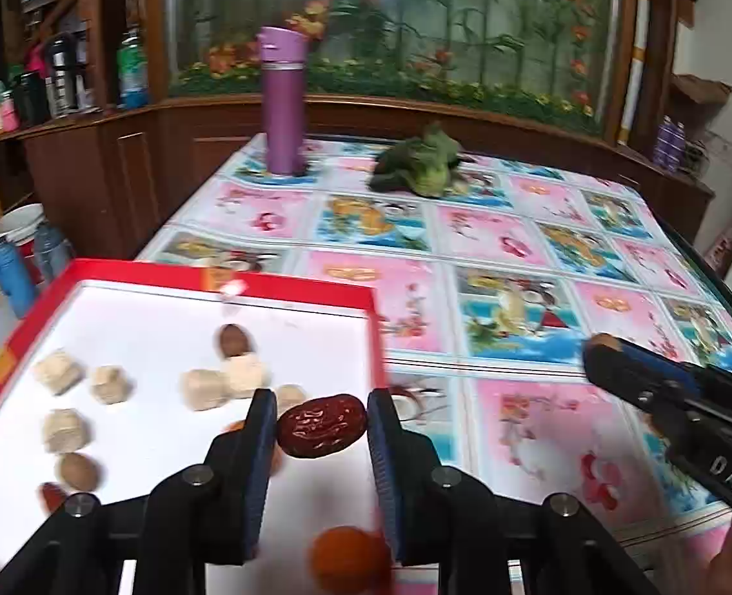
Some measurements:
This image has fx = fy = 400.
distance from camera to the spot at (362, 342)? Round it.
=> 29 centimeters.
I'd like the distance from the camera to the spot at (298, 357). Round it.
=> 27 centimeters.
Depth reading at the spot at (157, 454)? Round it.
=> 19 centimeters.
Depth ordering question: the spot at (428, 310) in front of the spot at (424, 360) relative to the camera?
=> Nope.
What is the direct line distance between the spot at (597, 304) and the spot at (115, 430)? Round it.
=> 44 centimeters.
